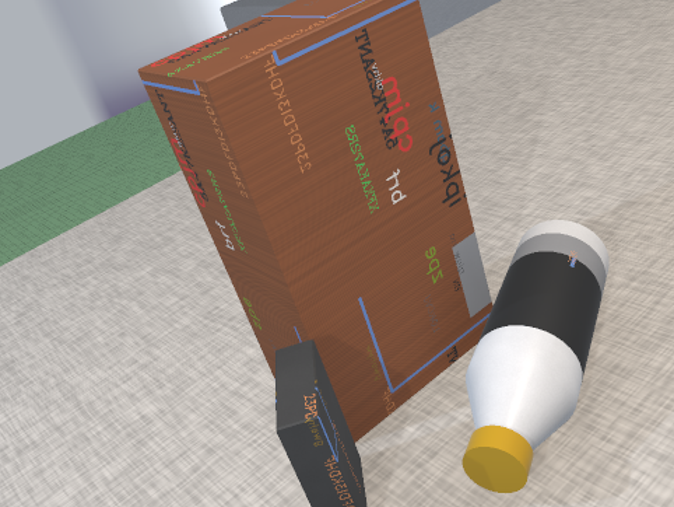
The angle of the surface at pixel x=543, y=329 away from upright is 63°.
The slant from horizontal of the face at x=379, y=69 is 90°.
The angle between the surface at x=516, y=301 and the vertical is 79°.
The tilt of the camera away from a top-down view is 62°.
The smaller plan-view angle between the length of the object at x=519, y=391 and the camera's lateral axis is 65°.
